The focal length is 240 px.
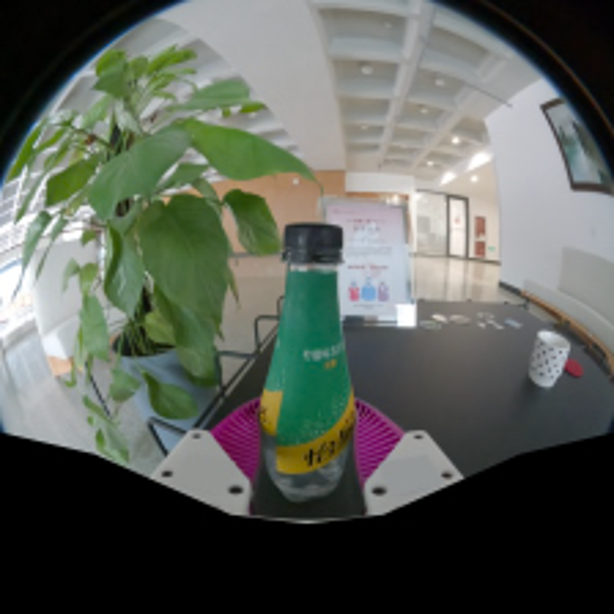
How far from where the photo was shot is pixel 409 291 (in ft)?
1.832

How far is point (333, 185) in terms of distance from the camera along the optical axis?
23.061 feet

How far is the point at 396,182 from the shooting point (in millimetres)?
6917

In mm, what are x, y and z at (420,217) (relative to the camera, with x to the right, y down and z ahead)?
(3992, -3114, 7369)

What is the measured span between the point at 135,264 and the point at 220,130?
287mm

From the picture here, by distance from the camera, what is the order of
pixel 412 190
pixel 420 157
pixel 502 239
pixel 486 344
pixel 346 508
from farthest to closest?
pixel 412 190 → pixel 420 157 → pixel 502 239 → pixel 486 344 → pixel 346 508

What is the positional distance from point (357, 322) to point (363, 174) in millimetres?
8002

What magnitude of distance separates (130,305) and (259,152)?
344 mm

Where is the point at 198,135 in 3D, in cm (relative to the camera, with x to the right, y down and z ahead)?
(-19.4, -30.5, 31.1)

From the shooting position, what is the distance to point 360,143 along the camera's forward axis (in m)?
4.947

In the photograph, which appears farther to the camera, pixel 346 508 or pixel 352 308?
pixel 352 308

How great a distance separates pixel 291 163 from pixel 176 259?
0.238 meters

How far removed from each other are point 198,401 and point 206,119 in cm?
452.1

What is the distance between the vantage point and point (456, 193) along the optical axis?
677.6cm

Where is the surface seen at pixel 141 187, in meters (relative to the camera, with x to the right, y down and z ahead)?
(-0.154, -0.110, 0.160)

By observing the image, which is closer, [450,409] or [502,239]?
[450,409]

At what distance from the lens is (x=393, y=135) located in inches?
166.47

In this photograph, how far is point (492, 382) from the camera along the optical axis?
0.294m

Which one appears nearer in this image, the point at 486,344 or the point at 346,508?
the point at 346,508

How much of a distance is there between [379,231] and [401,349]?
0.308m

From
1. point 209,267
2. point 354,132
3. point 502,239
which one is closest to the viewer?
point 209,267

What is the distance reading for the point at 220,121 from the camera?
3.187 metres

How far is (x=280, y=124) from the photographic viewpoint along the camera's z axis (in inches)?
147.42
